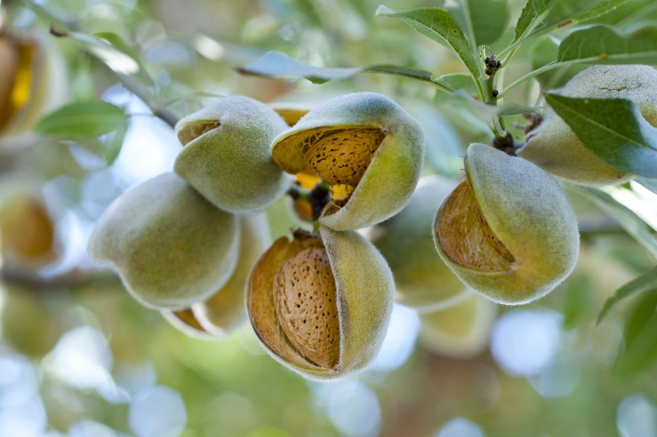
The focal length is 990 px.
- How far is the stem at (x=531, y=76) located from the pitted almond shell at (x=507, y=228)? Give it in inches. Roughly is fine.
= 2
- How far is the green leaf at (x=318, y=72) located from the point at (x=633, y=139)? Give it in inches. Roughly is fine.
= 3
- How far is the point at (x=286, y=154) located from the point at (x=549, y=148)? Give it in inches. Roughly is fine.
= 3
- So how far away from us is the green leaf at (x=318, y=72) in this picture? Give it in inches. Roughly is fine.
= 10
